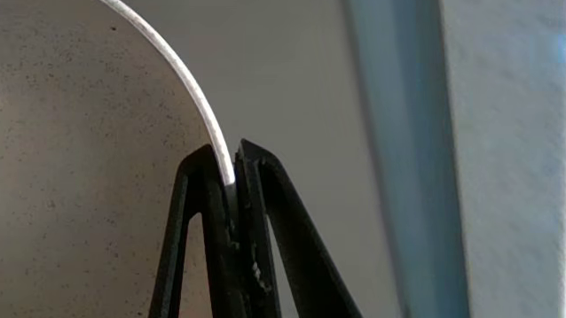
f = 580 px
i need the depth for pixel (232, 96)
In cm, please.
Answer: That's 25.9 cm.
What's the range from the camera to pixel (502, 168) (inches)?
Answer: Around 9.3 in.
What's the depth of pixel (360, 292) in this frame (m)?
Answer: Pixel (360, 292) sits about 0.316 m away.
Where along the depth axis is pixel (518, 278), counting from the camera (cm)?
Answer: It's about 26.6 cm away.
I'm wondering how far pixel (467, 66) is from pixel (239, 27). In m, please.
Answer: ~0.089 m
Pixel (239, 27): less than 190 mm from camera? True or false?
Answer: False.
